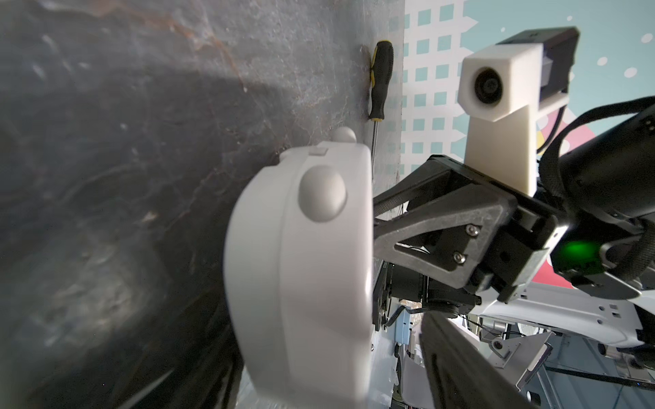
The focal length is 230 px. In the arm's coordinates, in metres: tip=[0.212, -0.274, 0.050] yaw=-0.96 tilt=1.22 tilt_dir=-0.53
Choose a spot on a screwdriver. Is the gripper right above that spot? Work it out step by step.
Screwdriver: pixel (383, 54)
Where the gripper would land: (257, 309)
Gap right in the picture: about 0.182 m
Gap up in the picture: about 0.191 m
Picture right, in the arm's axes = (cos(yaw), sin(yaw)) = (cos(-0.96), sin(-0.96)) = (0.574, -0.819)
Picture up, in the arm's axes = (-sin(yaw), cos(yaw)) = (0.819, 0.574)
Move = gap right * picture right + gap up * picture up = 0.182 * (0.574, -0.819) + 0.191 * (0.819, 0.574) = (0.261, -0.039) m
Goal = tip + move = (0.212, -0.274) + (0.261, -0.039) = (0.473, -0.313) m
Length of the move = sqrt(0.261^2 + (-0.039)^2) = 0.264 m
Lined up (within 0.02 m)? 0.264 >= 0.02, so no
